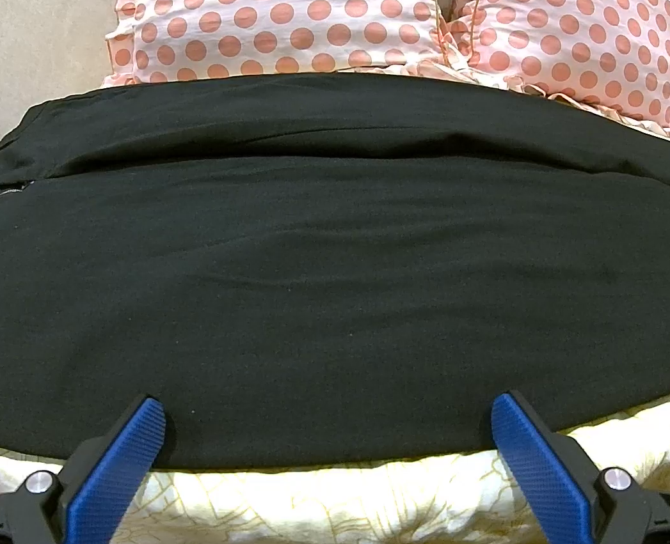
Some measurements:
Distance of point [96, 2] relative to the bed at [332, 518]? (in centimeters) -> roughly 74.1 centimeters
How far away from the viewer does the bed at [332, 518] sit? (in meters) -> roughly 0.081 meters
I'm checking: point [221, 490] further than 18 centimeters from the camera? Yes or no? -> no
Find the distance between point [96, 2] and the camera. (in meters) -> roughly 0.446 meters
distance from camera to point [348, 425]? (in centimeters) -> roughly 9.5 centimeters
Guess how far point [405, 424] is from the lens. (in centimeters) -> roughly 9.6 centimeters
